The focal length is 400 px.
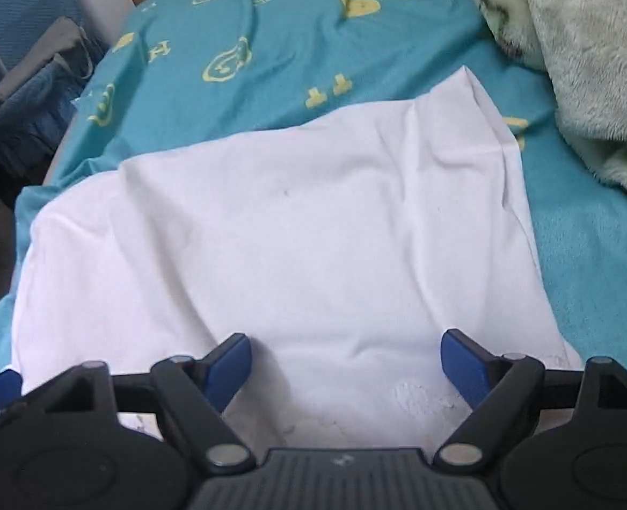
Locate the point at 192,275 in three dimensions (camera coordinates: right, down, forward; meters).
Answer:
(-0.059, 0.010, 0.191)

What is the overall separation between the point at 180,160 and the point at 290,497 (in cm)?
21.4

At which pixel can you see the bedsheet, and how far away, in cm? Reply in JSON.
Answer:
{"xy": [231, 20], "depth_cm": 51.5}

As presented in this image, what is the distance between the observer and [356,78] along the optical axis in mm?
310

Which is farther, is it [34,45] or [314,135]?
[34,45]

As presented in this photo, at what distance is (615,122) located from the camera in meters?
0.173

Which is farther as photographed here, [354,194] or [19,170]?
[19,170]

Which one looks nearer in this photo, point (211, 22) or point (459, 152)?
point (459, 152)

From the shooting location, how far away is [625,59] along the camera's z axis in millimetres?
147

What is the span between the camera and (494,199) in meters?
0.169

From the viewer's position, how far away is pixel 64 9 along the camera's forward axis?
3.044ft

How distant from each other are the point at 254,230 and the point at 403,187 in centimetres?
7.6

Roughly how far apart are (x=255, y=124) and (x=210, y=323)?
200mm

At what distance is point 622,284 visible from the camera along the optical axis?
174mm

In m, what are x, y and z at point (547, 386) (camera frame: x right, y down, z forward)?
(0.057, 0.033, 0.082)

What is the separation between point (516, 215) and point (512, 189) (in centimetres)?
1.4

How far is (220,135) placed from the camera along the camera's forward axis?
33.6 cm

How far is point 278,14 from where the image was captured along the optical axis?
1.547 ft
